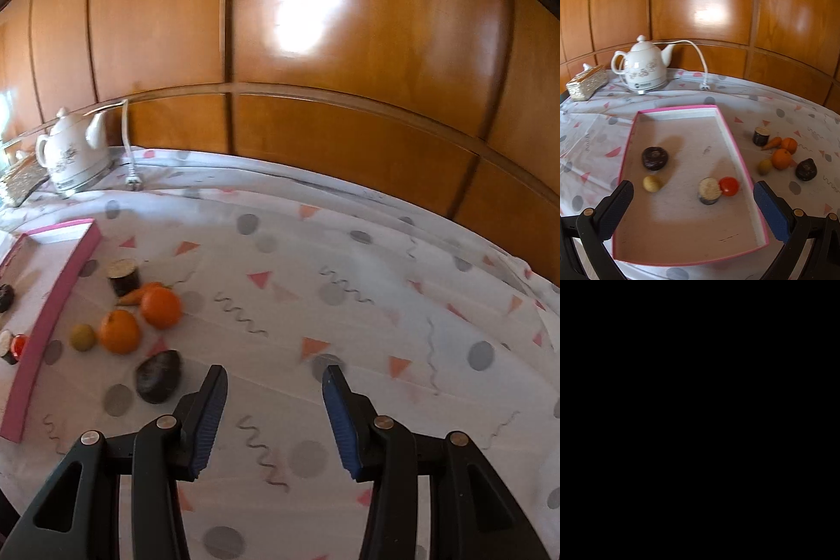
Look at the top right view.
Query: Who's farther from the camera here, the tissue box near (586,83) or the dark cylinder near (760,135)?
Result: tissue box
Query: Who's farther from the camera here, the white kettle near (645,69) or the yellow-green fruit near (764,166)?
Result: white kettle
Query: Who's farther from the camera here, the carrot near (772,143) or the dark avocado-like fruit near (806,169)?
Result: carrot
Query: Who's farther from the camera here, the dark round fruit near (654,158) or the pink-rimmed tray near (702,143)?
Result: pink-rimmed tray
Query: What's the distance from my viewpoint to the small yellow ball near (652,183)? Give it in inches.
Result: 7.6
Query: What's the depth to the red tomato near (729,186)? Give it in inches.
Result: 7.5
